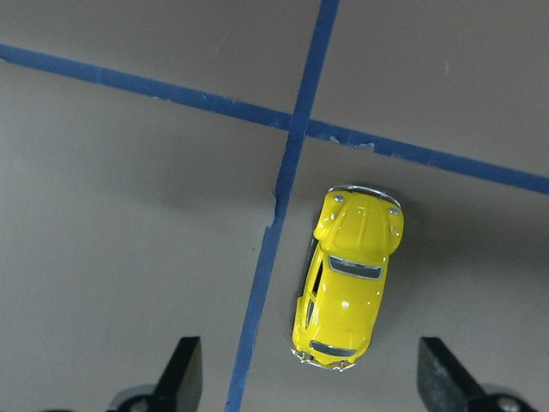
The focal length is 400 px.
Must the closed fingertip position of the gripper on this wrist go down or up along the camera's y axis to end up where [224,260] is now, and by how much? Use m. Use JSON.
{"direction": "up", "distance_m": 0.024}

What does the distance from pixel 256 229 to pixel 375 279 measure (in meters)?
0.076

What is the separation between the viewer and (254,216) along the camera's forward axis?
242mm

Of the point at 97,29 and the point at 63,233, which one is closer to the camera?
the point at 97,29

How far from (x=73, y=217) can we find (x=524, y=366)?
11.88 inches

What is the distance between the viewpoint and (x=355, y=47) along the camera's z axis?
0.224 m

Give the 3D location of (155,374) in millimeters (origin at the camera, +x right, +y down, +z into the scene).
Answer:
(-81, 112, 263)

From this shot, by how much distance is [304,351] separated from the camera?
0.759ft

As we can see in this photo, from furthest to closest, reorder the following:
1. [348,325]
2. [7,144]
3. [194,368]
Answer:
1. [7,144]
2. [348,325]
3. [194,368]

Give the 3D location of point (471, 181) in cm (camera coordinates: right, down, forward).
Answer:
(11.4, -1.4, 23.5)

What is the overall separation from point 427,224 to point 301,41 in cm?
13.0

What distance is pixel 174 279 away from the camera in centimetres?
25.0

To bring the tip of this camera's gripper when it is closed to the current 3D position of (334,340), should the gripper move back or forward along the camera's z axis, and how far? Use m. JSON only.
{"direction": "forward", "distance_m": 0.057}

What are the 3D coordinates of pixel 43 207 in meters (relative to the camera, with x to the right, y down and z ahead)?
(-0.145, 0.001, 0.245)

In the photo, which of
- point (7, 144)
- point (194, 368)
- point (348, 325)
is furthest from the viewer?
point (7, 144)

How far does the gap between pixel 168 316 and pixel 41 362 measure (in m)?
0.094

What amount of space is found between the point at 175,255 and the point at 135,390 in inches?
3.90

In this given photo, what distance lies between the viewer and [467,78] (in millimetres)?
225

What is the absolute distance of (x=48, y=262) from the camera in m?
0.251

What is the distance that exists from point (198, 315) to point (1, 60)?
192 mm

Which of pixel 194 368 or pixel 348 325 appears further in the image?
pixel 348 325

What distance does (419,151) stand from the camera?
23.2 centimetres

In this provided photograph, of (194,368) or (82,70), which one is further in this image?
(82,70)

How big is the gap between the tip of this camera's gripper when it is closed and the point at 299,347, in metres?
0.075

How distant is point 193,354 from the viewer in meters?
0.134

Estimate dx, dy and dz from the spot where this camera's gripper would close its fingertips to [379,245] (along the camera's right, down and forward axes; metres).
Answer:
(0.042, -0.037, 0.052)

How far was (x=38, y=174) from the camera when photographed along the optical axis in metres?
0.241
